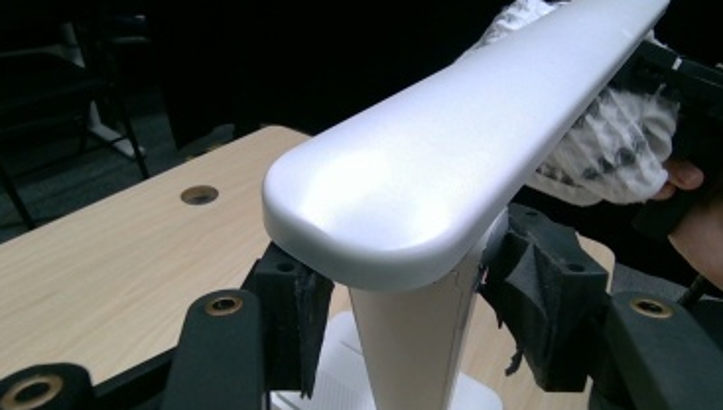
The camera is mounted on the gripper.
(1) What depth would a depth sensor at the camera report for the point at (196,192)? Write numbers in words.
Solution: Sixty centimetres.
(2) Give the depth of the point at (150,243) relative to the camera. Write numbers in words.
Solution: Fifty centimetres.
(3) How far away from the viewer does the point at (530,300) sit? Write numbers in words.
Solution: Eight centimetres.
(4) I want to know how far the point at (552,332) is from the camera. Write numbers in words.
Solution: Eight centimetres.
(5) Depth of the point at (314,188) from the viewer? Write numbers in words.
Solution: Eight centimetres.
